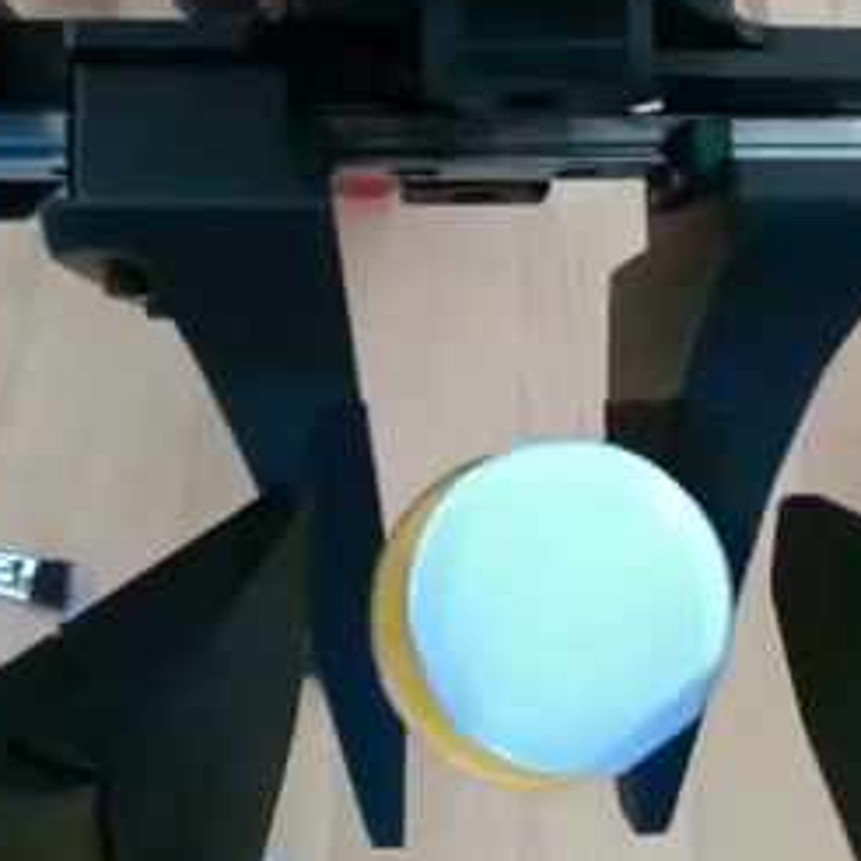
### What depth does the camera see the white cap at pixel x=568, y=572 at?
Close to 3.7 inches.

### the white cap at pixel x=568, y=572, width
About 1.0 inches.

